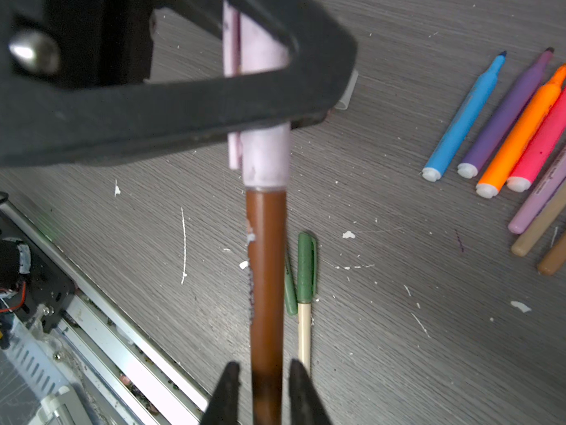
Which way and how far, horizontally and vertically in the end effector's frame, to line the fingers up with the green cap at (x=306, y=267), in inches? 1.5 inches to the right, then 2.5 inches down
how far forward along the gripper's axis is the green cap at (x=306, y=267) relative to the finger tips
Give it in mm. 143 millimetres
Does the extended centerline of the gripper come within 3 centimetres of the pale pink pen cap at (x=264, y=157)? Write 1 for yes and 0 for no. 0
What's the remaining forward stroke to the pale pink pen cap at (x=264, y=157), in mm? 7 millimetres
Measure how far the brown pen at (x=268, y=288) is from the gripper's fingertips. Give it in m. 0.038 metres
